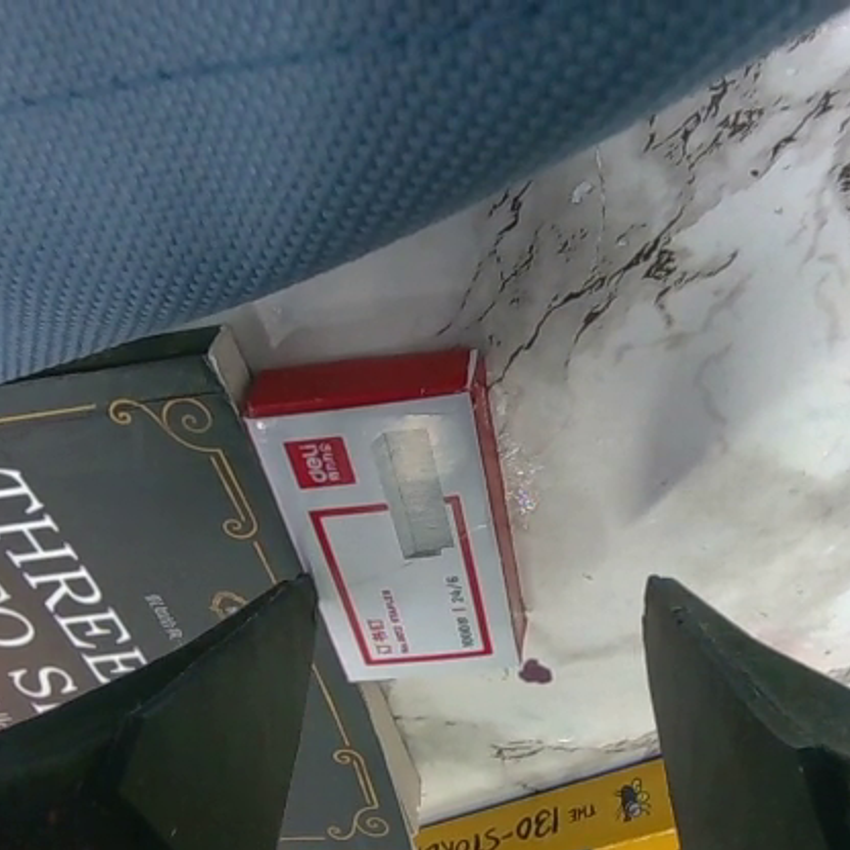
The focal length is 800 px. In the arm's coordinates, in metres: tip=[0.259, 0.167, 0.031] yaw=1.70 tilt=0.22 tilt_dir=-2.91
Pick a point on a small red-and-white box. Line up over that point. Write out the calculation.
Small red-and-white box: at (391, 540)
Where the gripper would land: (478, 582)
Gap right in the picture ≈ -0.016 m
Gap up in the picture ≈ 0.010 m
Picture right, in the arm's axes = (cos(yaw), sin(yaw)) = (cos(1.70), sin(1.70)) = (-0.129, 0.992)
Picture up, in the arm's axes = (-sin(yaw), cos(yaw)) = (-0.992, -0.129)
Move = gap right × picture right + gap up × picture up = -0.016 × (-0.129, 0.992) + 0.010 × (-0.992, -0.129) = (-0.008, -0.017) m
New position = tip + move = (0.259, 0.167) + (-0.008, -0.017) = (0.251, 0.150) m
Distance to move = √((-0.008)² + (-0.017)²) = 0.019 m
Already lined up (within 0.02 m)? 0.019 < 0.02, so yes
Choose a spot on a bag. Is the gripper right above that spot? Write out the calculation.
Bag: at (258, 154)
Where the gripper would land: (478, 582)
Gap right in the picture ≈ -0.008 m
Gap up in the picture ≈ 0.092 m
Picture right, in the arm's axes = (cos(yaw), sin(yaw)) = (cos(1.70), sin(1.70)) = (-0.129, 0.992)
Picture up, in the arm's axes = (-sin(yaw), cos(yaw)) = (-0.992, -0.129)
Move = gap right × picture right + gap up × picture up = -0.008 × (-0.129, 0.992) + 0.092 × (-0.992, -0.129) = (-0.090, -0.020) m
New position = tip + move = (0.259, 0.167) + (-0.090, -0.020) = (0.169, 0.147) m
Distance to move = √((-0.090)² + (-0.020)²) = 0.092 m
Lined up (within 0.02 m)? 0.092 ≥ 0.02, so no
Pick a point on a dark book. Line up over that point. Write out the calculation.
Dark book: at (76, 593)
Where the gripper would land: (478, 582)
Gap right in the picture ≈ -0.081 m
Gap up in the picture ≈ -0.005 m
Picture right, in the arm's axes = (cos(yaw), sin(yaw)) = (cos(1.70), sin(1.70)) = (-0.129, 0.992)
Picture up, in the arm's axes = (-sin(yaw), cos(yaw)) = (-0.992, -0.129)
Move = gap right × picture right + gap up × picture up = -0.081 × (-0.129, 0.992) + (-0.005) × (-0.992, -0.129) = (0.015, -0.080) m
New position = tip + move = (0.259, 0.167) + (0.015, -0.080) = (0.274, 0.087) m
Distance to move = √(0.015² + (-0.080)²) = 0.081 m
Already lined up (within 0.02 m)? 0.081 ≥ 0.02, so no
